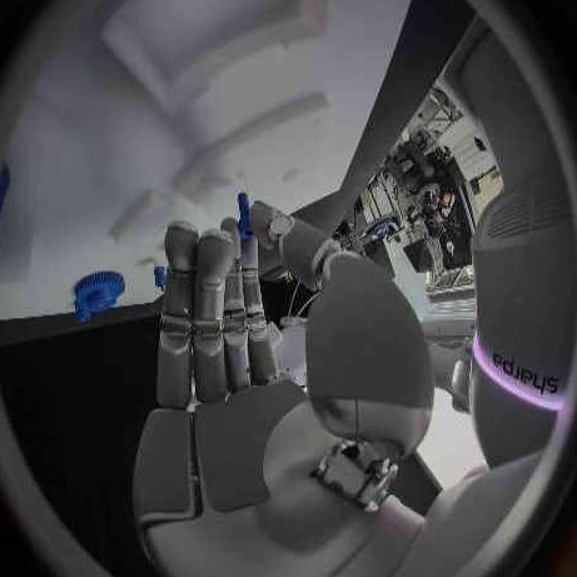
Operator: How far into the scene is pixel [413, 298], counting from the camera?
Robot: About 2958 millimeters from the camera.
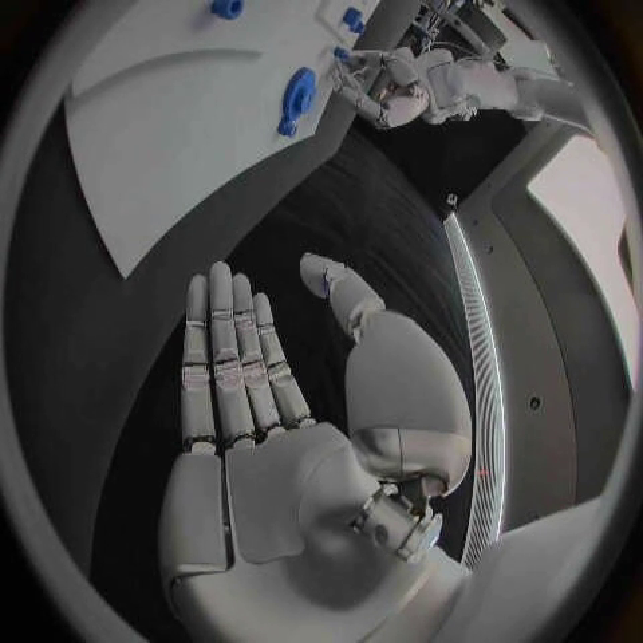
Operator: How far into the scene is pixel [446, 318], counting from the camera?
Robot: About 1331 millimeters from the camera.
